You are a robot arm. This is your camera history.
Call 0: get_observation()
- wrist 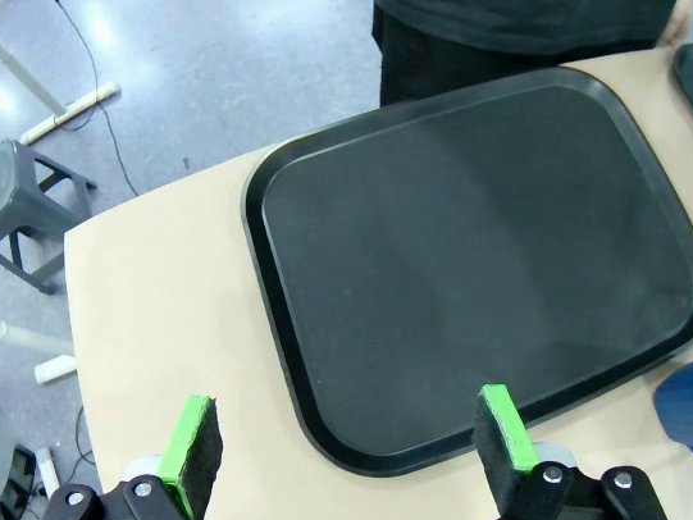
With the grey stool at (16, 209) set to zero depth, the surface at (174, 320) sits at -678 mm.
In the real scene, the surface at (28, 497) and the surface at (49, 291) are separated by 708 mm, point to point.
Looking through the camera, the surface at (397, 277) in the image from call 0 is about 333 mm away.
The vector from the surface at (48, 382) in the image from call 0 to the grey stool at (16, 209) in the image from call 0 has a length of 570 mm.
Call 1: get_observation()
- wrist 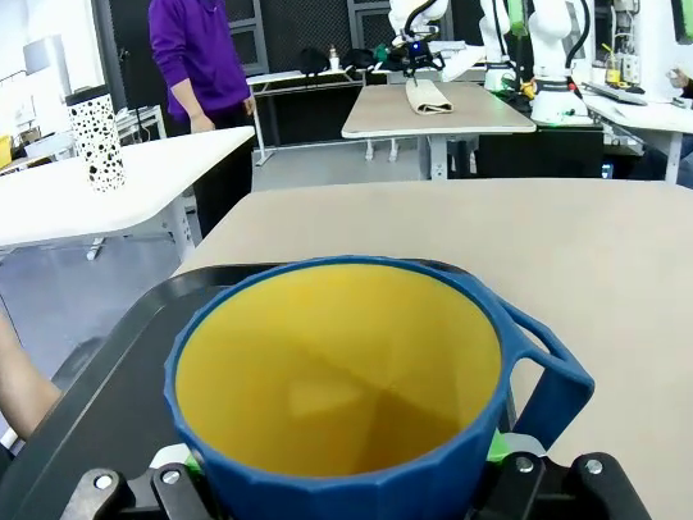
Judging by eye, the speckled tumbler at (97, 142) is 682 mm from the camera.
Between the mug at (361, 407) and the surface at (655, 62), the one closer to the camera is the mug at (361, 407).
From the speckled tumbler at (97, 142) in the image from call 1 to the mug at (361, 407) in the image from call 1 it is 722 mm.
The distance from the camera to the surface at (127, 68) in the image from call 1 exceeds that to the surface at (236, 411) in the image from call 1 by 4177 mm.
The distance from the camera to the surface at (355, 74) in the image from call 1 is 3573 mm.
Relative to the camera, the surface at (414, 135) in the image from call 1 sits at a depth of 1312 mm.
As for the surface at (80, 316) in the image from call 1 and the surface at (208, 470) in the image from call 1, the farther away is the surface at (80, 316) in the image from call 1.
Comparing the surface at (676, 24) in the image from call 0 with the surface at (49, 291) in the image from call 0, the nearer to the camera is the surface at (676, 24) in the image from call 0.
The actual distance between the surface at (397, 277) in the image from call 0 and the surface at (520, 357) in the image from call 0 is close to 106 mm.
